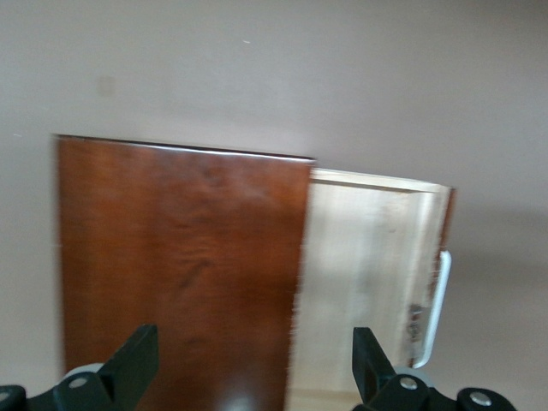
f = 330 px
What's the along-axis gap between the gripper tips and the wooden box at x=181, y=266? approximately 180mm
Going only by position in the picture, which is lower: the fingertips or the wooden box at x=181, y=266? the fingertips
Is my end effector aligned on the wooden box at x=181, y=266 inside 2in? no
